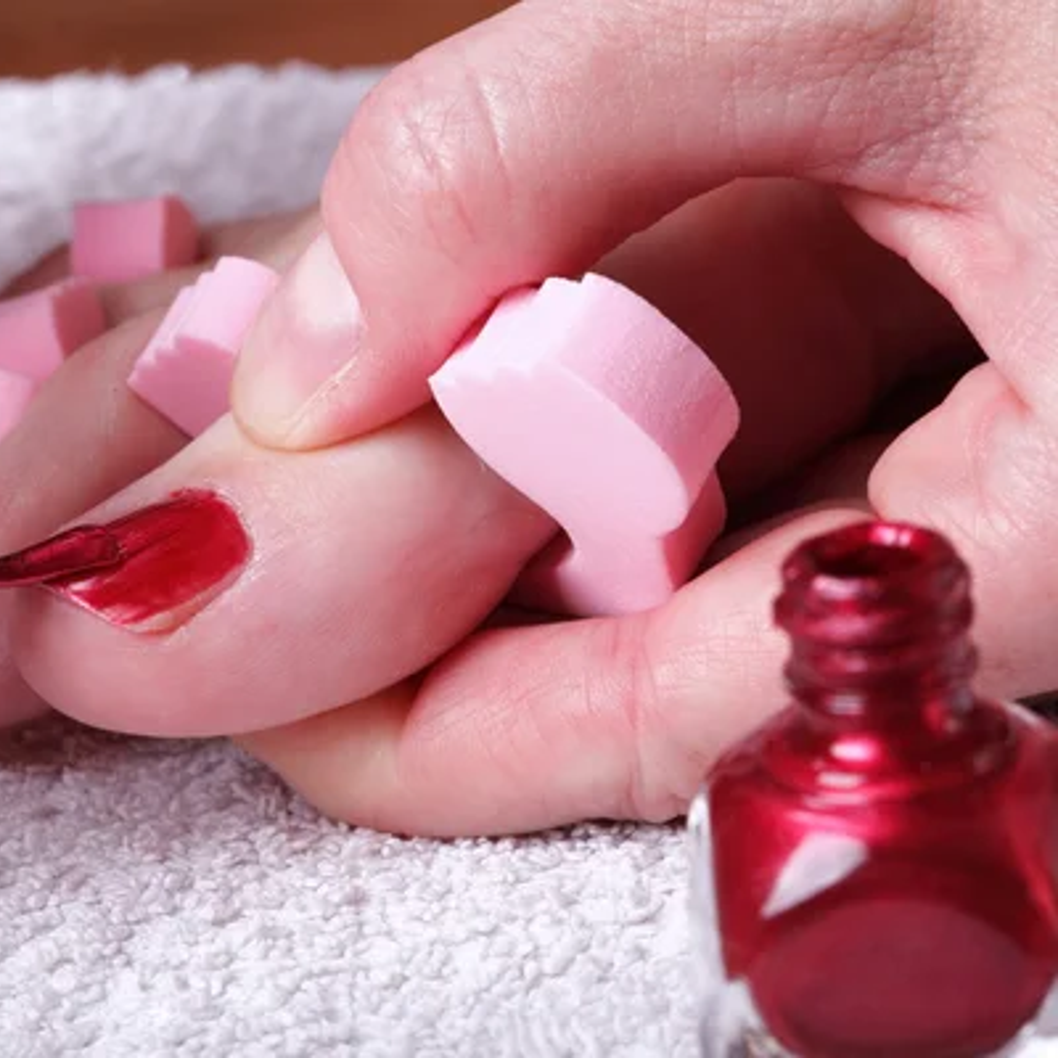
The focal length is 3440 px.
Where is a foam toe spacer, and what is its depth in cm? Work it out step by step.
Position in the image: (596, 437)
Opposite edges: (535, 292), (665, 599)
Size in pixels = √((665 − 535)² + (599 − 292)²) = 333 px
True size ≈ 2.8 cm
Distance = focal length × true size ÷ size in pixels = 3440 × 2.8 ÷ 333 = 28.9 cm
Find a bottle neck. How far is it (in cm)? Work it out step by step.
Position in the image: (884, 657)
Opposite edges: (850, 527), (913, 773)
Size in pixels = √((913 − 850)² + (773 − 527)²) = 254 px
True size ≈ 1.6 cm
Distance = focal length × true size ÷ size in pixels = 3440 × 1.6 ÷ 254 = 21.7 cm
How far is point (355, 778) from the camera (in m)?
0.304
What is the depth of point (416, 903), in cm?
28.9
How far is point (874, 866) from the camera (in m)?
0.226
